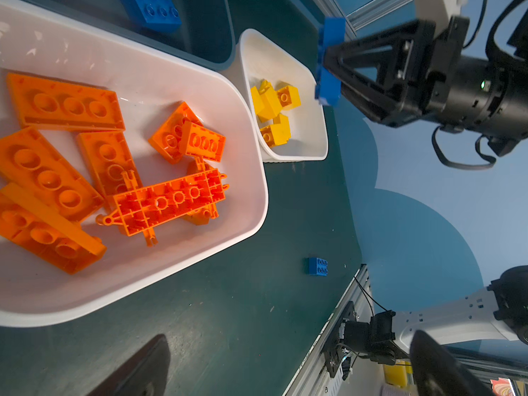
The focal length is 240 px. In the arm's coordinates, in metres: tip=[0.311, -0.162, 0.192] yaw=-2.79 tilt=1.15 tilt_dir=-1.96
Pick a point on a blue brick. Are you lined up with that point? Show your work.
Blue brick: at (147, 1)
Spot straight below the gripper: (93, 311)
Error right in the picture ~ -0.016 m (measured in the arm's xy plane; from this camera angle, the point appears right of the landing spot)
Error up in the picture ~ 0.265 m
Picture right, in the arm's axes = (cos(yaw), sin(yaw)) = (cos(-2.79), sin(-2.79)) = (-0.939, -0.344)
Picture up, in the arm's axes = (-sin(yaw), cos(yaw)) = (0.344, -0.939)
Move = error right * picture right + error up * picture up = -0.016 * (-0.939, -0.344) + 0.265 * (0.344, -0.939) = (0.106, -0.243) m
Goal = tip + move = (0.311, -0.162) + (0.106, -0.243) = (0.417, -0.405) m
Distance to move = sqrt(0.106**2 + (-0.243)**2) = 0.265 m
Lined up (within 0.02 m)? 0.265 >= 0.02, so no
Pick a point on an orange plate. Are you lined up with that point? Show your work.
Orange plate: at (12, 213)
Spot straight below the gripper: (93, 311)
Error right in the picture ~ -0.060 m
Error up in the picture ~ 0.060 m
Picture right, in the arm's axes = (cos(yaw), sin(yaw)) = (cos(-2.79), sin(-2.79)) = (-0.939, -0.344)
Picture up, in the arm's axes = (-sin(yaw), cos(yaw)) = (0.344, -0.939)
Move = error right * picture right + error up * picture up = -0.060 * (-0.939, -0.344) + 0.060 * (0.344, -0.939) = (0.077, -0.036) m
Goal = tip + move = (0.311, -0.162) + (0.077, -0.036) = (0.388, -0.198) m
Distance to move = sqrt(0.077**2 + (-0.036)**2) = 0.085 m
Lined up (within 0.02 m)? 0.085 >= 0.02, so no
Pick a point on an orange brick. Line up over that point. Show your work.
Orange brick: at (52, 104)
Spot straight below the gripper: (93, 311)
Error right in the picture ~ -0.055 m
Error up in the picture ~ 0.138 m
Picture right, in the arm's axes = (cos(yaw), sin(yaw)) = (cos(-2.79), sin(-2.79)) = (-0.939, -0.344)
Picture up, in the arm's axes = (-sin(yaw), cos(yaw)) = (0.344, -0.939)
Move = error right * picture right + error up * picture up = -0.055 * (-0.939, -0.344) + 0.138 * (0.344, -0.939) = (0.099, -0.111) m
Goal = tip + move = (0.311, -0.162) + (0.099, -0.111) = (0.410, -0.273) m
Distance to move = sqrt(0.099**2 + (-0.111)**2) = 0.149 m
Lined up to begin with (within 0.02 m)? 0.149 >= 0.02, so no
